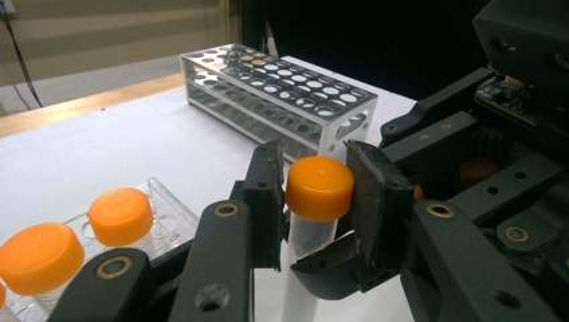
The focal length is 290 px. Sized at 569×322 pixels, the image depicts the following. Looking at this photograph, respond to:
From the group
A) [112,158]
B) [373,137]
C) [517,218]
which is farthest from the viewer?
[373,137]

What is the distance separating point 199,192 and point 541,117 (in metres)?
0.260

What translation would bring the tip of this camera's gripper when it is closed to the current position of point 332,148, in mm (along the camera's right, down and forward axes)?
(39, -15, 187)

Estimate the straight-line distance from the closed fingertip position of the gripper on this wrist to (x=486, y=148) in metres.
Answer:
0.077

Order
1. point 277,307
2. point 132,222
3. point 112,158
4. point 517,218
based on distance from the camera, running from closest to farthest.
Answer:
1. point 517,218
2. point 132,222
3. point 277,307
4. point 112,158

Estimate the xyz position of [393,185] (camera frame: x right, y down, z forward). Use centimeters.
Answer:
(2.7, 0.6, 7.3)

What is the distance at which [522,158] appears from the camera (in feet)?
0.320

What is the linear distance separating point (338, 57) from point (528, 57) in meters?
1.231

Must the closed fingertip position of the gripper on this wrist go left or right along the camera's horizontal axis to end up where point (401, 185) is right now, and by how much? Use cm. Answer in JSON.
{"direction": "right", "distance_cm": 2.0}

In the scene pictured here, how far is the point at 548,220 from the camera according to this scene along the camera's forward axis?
0.264 feet

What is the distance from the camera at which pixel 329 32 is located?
1241 millimetres

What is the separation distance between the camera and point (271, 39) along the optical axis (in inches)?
62.19

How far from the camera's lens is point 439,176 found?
0.132 meters

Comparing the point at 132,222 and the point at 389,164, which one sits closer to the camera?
the point at 389,164

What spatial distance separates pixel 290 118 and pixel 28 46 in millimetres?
1447

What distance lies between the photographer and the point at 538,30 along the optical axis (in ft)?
0.299

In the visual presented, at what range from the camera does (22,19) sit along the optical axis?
1.151 m

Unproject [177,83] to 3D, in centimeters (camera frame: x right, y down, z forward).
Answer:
(-19.4, -14.1, 52.9)

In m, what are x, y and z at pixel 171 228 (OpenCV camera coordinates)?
(-0.064, 0.038, 0.165)

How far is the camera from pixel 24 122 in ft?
1.300

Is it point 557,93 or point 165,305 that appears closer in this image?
point 165,305

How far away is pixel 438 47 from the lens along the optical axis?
0.935 metres

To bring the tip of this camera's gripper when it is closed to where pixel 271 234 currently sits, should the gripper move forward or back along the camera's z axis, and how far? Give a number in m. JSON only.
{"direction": "back", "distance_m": 0.032}

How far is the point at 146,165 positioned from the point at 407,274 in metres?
0.303

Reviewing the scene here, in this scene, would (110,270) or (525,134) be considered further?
(525,134)

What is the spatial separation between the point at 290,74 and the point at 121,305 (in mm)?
339

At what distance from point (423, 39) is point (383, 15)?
17.4 cm
